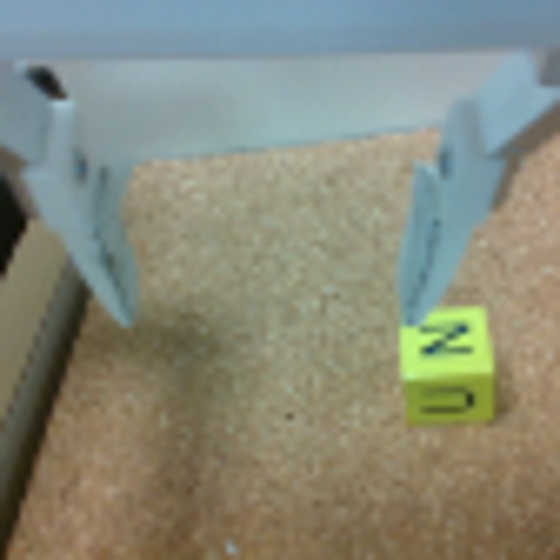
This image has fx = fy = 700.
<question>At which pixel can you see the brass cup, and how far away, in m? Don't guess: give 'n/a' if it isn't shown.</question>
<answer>n/a</answer>
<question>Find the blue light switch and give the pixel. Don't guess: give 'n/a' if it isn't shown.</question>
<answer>n/a</answer>
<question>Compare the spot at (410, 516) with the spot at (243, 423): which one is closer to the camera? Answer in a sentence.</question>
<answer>Pretty sure it's the spot at (410, 516).</answer>
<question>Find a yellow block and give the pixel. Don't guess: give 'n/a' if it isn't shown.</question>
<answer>(443, 370)</answer>
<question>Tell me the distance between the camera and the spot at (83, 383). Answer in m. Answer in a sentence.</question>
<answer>It's about 0.342 meters away.</answer>
